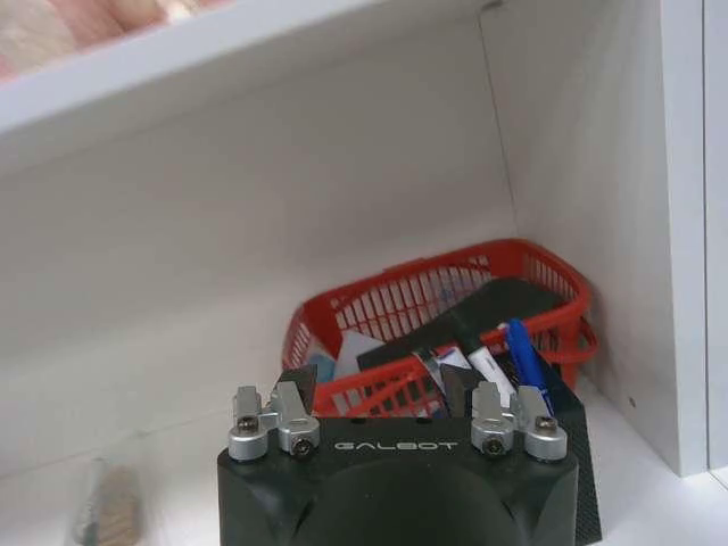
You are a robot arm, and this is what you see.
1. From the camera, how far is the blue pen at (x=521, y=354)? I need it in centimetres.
29.4 cm
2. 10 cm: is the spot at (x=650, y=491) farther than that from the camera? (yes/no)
yes
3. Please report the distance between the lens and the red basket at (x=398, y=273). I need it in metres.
0.477 m
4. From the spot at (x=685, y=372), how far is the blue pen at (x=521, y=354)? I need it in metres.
0.094 m
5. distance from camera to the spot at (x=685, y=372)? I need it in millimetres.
266 mm
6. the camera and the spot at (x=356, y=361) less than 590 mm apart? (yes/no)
yes
